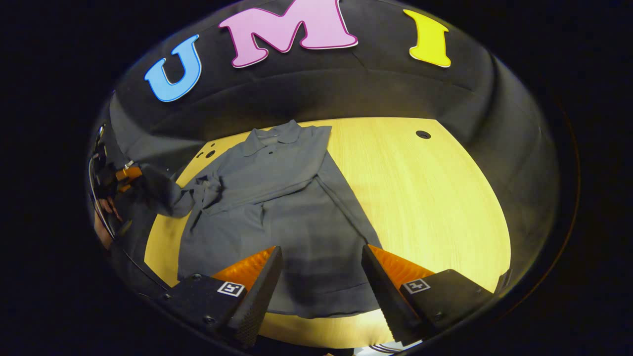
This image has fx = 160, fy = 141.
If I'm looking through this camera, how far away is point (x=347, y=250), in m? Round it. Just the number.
0.25
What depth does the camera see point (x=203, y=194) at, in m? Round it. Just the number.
0.35
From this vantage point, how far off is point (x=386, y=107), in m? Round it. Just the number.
0.47
